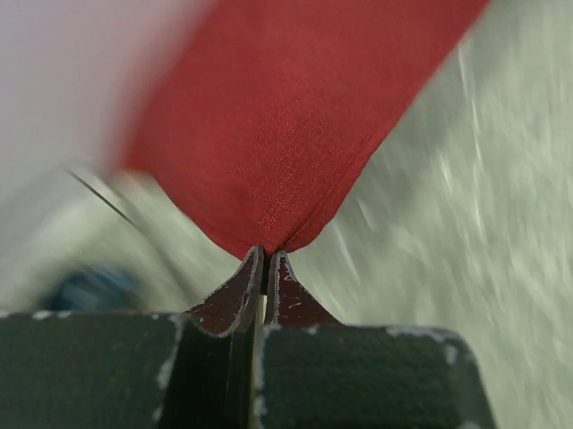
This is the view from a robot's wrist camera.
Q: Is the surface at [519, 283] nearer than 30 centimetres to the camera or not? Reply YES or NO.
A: NO
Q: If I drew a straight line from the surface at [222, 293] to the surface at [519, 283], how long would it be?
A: Around 38.5 centimetres.
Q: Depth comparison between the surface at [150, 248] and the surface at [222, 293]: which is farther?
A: The surface at [150, 248] is further.
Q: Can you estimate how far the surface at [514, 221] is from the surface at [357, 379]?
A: Roughly 44.0 centimetres.
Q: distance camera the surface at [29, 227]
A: It's roughly 43.8 centimetres from the lens.
